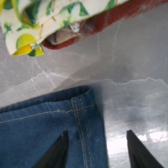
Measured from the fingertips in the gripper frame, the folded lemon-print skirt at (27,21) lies 4.2 cm left, 9.2 cm up and 0.6 cm forward.
